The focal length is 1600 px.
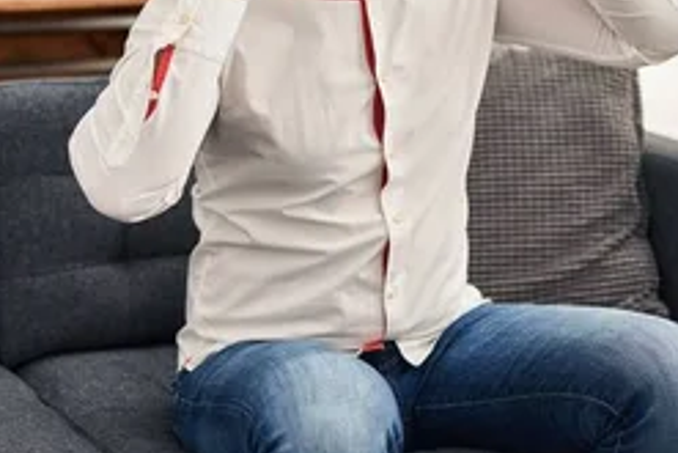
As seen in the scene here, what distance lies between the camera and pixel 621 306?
2.36m

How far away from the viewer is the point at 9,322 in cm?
228

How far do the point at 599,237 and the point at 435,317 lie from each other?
1.78 feet

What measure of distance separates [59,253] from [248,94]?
58 cm

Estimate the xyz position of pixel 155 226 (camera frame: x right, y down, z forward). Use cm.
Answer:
(-27, 0, 234)

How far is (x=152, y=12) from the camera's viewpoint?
1.72 meters

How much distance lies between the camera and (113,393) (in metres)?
2.10

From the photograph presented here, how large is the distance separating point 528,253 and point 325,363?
0.67 m

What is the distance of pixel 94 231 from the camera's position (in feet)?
7.55

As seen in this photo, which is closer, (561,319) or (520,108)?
(561,319)

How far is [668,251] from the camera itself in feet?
7.96

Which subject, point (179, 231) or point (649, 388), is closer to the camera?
point (649, 388)

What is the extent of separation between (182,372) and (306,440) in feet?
1.05

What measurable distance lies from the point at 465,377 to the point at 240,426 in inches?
11.1

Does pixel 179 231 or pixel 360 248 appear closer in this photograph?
pixel 360 248

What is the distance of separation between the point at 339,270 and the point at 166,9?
38 centimetres

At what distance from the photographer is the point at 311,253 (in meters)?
1.87

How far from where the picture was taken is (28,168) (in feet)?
7.49

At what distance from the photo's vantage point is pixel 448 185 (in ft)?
6.36

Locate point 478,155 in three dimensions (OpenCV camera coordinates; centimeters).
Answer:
(21, -11, 237)

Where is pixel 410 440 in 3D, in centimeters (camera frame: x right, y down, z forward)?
(8, 25, 192)
